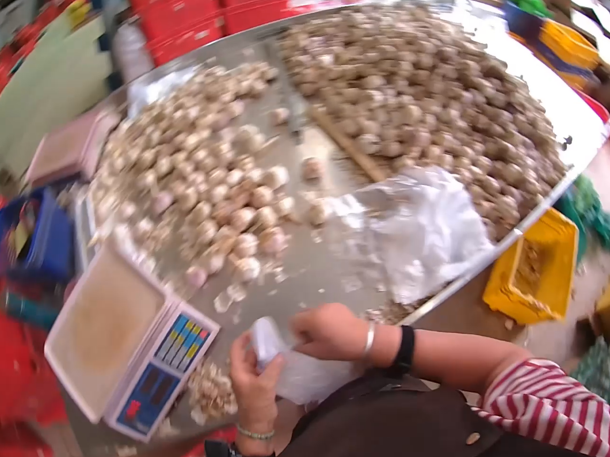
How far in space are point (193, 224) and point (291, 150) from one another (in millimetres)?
324

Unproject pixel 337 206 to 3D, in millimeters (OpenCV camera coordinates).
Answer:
(73, -50, 653)

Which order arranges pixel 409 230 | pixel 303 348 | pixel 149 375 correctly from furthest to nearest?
pixel 409 230 > pixel 149 375 > pixel 303 348

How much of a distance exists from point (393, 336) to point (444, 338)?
7.0cm

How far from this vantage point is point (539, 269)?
1.191m

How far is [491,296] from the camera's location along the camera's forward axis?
1146mm

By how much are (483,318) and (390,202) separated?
97.2 cm

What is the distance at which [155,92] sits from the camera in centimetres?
86.0

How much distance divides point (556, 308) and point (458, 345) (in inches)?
43.87

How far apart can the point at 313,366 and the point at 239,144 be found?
0.596m

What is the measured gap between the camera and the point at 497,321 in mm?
1164

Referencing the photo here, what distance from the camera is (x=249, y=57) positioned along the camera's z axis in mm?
973

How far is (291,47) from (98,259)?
887mm

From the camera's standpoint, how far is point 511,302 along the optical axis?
40.51 inches

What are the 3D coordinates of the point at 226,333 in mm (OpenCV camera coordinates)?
(-162, 213, 554)

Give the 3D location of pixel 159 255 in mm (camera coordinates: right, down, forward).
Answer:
(-356, 66, 648)

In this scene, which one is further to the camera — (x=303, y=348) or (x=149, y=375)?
(x=149, y=375)

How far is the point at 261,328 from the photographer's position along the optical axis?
378 millimetres

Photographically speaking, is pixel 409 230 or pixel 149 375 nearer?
pixel 149 375

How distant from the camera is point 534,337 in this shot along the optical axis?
108.9 centimetres

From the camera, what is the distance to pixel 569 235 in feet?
3.455

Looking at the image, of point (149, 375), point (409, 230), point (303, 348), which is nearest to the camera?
point (303, 348)

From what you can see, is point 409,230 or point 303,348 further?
point 409,230
